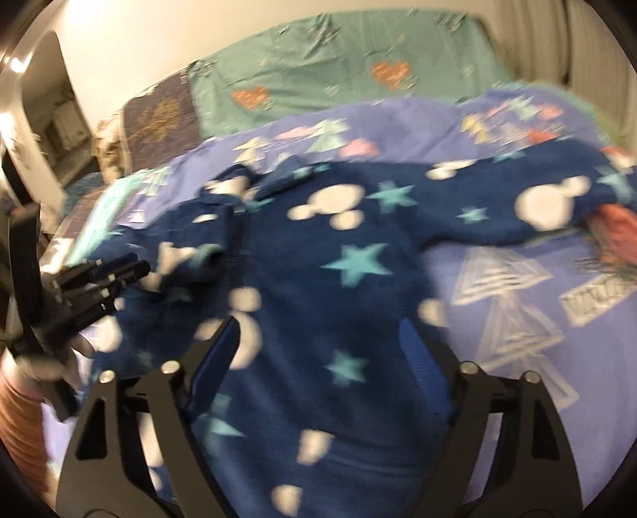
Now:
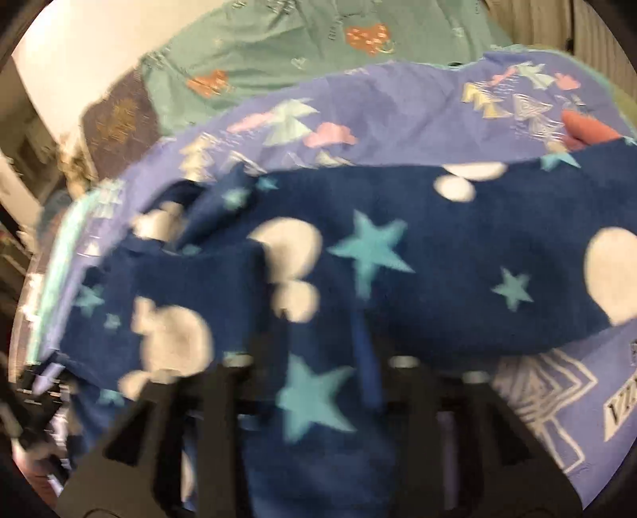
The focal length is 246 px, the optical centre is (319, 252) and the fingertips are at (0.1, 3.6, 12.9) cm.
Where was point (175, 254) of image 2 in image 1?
[252, 202]
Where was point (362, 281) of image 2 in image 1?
[386, 208]
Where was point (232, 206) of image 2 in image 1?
[302, 176]
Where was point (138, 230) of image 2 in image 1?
[214, 189]
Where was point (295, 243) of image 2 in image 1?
[345, 194]
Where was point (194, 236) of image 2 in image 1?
[270, 191]
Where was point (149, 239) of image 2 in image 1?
[227, 195]
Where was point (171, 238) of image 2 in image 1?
[248, 194]
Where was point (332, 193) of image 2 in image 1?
[367, 173]
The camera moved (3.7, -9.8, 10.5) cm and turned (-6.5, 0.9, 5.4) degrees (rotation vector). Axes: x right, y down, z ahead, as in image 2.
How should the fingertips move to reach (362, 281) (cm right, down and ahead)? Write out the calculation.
In image 1: (386, 208)
Lens distortion: small
With the camera's turn undone = (386, 208) rotated by (6.5, -0.9, -5.4) degrees = (378, 173)
Parallax in y = 173 - 281 = -108 px
Pixels from centre = 173 - 252 = -79 px
Depth = (focal length · move down - pixels from centre · move ahead) / parallax = (246 · (-9.8) - (-79) · 10.5) / (-108) = (-2410.8 - (-829.5)) / (-108) = -1581.3 / (-108) = 14.6 cm
Right of the camera = (x - centre x) · depth / focal length = (362 - 319) · 14.6 / 246 = 2.6 cm
Down from the camera = (y - centre y) · depth / focal length = (281 - 252) · 14.6 / 246 = 1.7 cm
Offset = (right, down, depth) - fingertips = (2.6, 1.7, 14.6) - (0.1, 3.6, 12.9) = (2.5, -1.9, 1.7) cm
Between the fingers? no
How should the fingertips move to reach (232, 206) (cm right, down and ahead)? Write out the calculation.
In image 1: (302, 176)
Lens distortion: small
With the camera's turn undone = (302, 176) rotated by (6.5, -0.9, -5.4) degrees = (289, 146)
Parallax in y = 146 - 206 = -60 px
Pixels from centre = 146 - 252 = -106 px
Depth = (focal length · move down - pixels from centre · move ahead) / parallax = (246 · (-9.8) - (-106) · 10.5) / (-60) = (-2410.8 - (-1113)) / (-60) = -1297.8 / (-60) = 21.6 cm
Right of the camera ≈ -8.1 cm
Down from the camera ≈ -4.3 cm
Offset = (right, down, depth) - fingertips = (-8.1, -4.3, 21.6) - (0.1, 3.6, 12.9) = (-8.2, -7.9, 8.7) cm
Between the fingers? no
